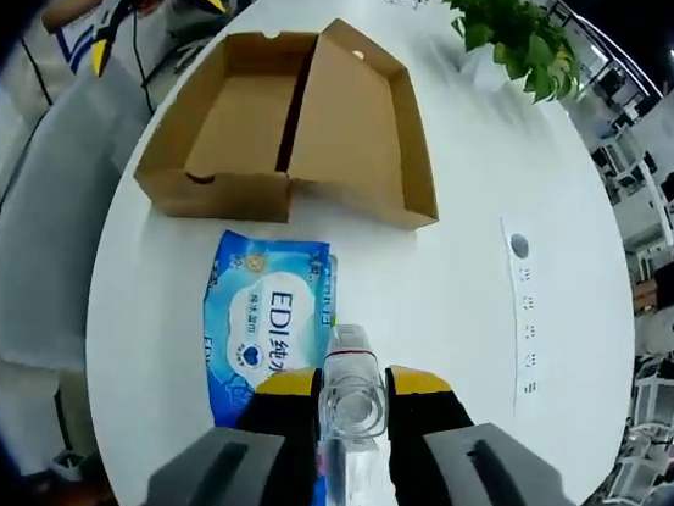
<question>which of the white table located at <474, 261> and the spot at pixel <290, 343> does the camera see from farther away</question>
<answer>The white table located at <474, 261> is the farther one.</answer>
<question>Checking: how far is the white table located at <474, 261> from the blue wipes pack located at <265, 322> (millimetres)?</question>
<answer>They're about 257 mm apart.</answer>
<question>depth of the blue wipes pack located at <265, 322>
In millimetres, please.</question>
<answer>207 mm or so.</answer>
